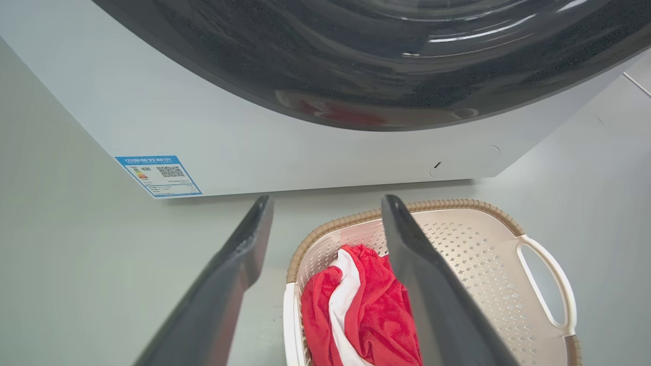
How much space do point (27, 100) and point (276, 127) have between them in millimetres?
594

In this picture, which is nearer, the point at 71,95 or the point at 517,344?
the point at 71,95

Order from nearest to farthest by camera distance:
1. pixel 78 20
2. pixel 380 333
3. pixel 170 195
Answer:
pixel 78 20
pixel 380 333
pixel 170 195

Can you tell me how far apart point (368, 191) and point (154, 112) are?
345 mm

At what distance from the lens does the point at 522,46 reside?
0.710 feet

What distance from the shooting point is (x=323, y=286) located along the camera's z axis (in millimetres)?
315

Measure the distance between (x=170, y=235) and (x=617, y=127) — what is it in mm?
1037

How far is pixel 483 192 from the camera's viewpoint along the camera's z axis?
51.3cm

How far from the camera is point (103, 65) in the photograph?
0.207 meters

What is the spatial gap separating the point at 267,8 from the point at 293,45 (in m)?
0.030

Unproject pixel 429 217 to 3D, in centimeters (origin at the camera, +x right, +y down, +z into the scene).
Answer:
(13.3, 4.4, 35.1)

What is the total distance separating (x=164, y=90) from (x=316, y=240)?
20.4 cm

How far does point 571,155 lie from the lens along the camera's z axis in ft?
1.937

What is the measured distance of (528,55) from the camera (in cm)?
22.1

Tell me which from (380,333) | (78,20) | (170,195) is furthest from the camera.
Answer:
(170,195)

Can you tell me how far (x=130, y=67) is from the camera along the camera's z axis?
0.211 meters

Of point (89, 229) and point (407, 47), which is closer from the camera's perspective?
point (407, 47)

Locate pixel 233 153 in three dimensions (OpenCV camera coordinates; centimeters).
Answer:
(-11.2, -3.6, 33.6)

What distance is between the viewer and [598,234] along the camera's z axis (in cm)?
50.0

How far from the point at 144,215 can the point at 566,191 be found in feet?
2.570

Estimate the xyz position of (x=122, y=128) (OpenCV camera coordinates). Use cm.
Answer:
(-20.5, -5.5, 27.2)

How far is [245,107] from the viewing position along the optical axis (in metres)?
0.266

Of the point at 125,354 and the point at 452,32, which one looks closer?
the point at 452,32
